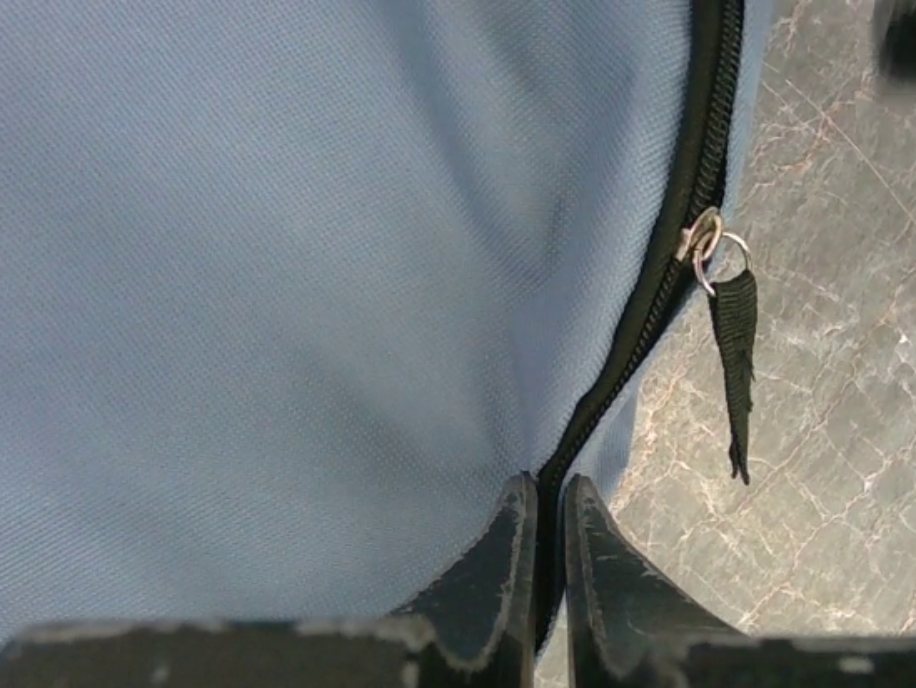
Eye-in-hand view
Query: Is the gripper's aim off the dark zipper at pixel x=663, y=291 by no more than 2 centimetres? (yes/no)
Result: no
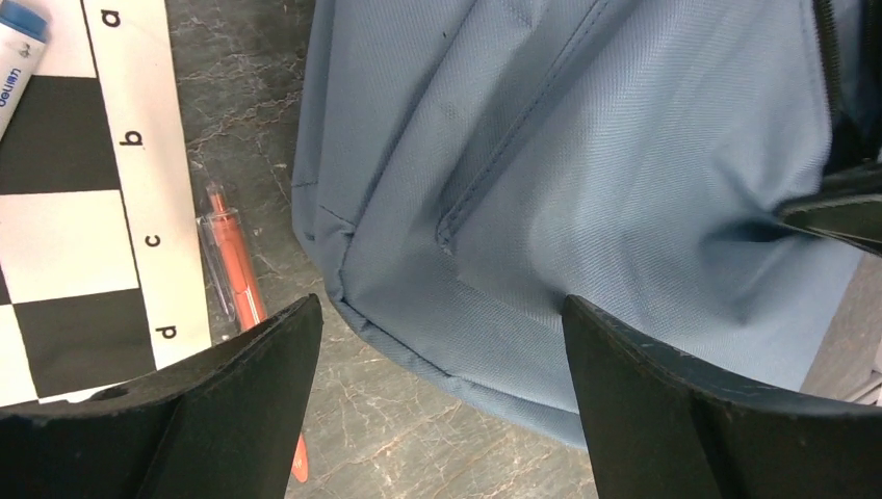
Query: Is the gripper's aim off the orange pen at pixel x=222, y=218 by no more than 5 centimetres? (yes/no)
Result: no
